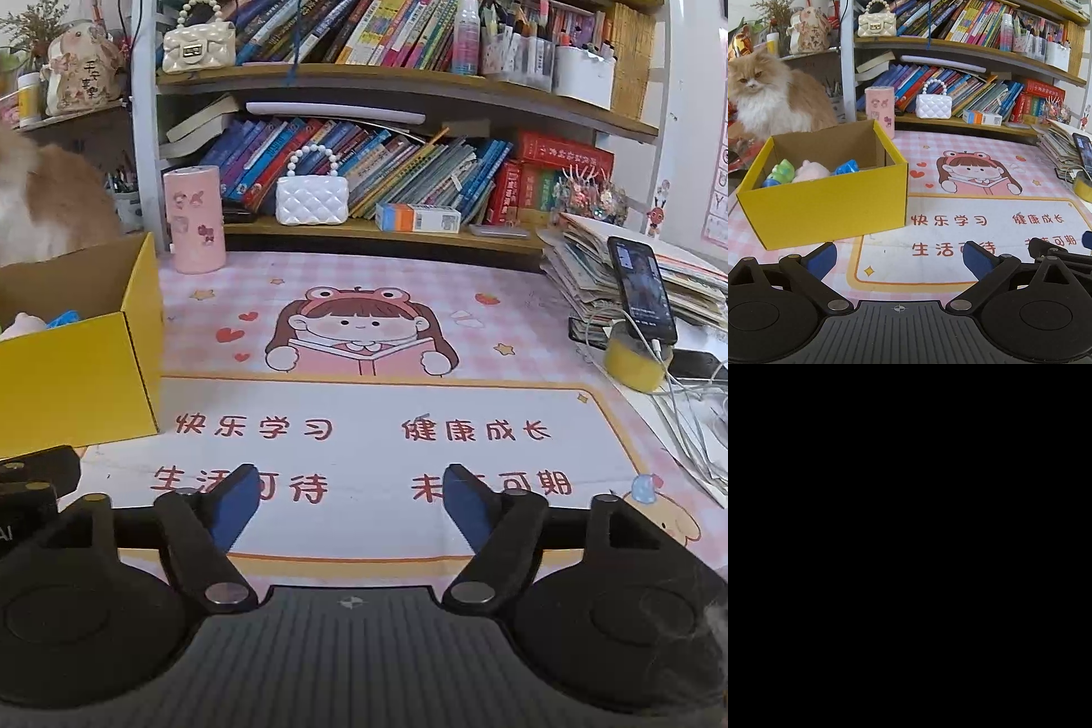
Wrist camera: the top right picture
the table seen at (955, 283) z distance from camera (centimetres):
25.8
closer to viewer point (1039, 175) vs point (882, 164):
point (882, 164)
closest to lens, the pale pink soft toy seen at (811, 172) or point (1047, 227):
pale pink soft toy seen at (811, 172)
the green toy seen at (783, 170) depth (centimetres):
30.7
nearer item, point (849, 310) vs point (866, 254):
point (849, 310)
